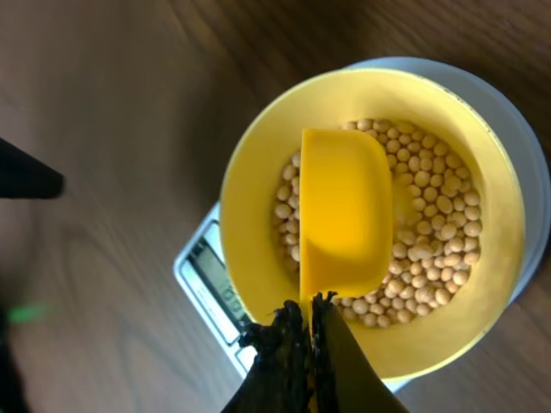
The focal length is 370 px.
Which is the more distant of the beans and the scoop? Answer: the beans
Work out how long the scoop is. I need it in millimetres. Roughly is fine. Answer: 57mm
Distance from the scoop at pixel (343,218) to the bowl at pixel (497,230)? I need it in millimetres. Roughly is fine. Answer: 65mm
